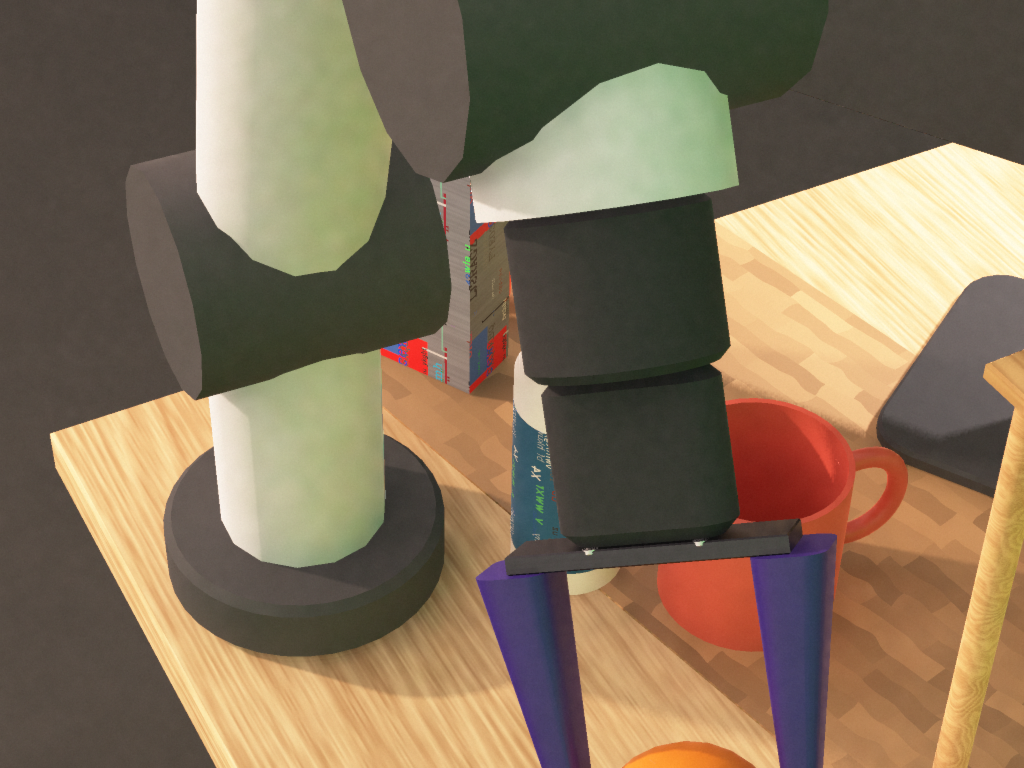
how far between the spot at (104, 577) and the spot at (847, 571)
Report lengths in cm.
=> 111.8
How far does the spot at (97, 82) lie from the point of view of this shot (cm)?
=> 265.6
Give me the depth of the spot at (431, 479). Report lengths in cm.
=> 106.4
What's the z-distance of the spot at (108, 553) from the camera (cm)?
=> 108.8
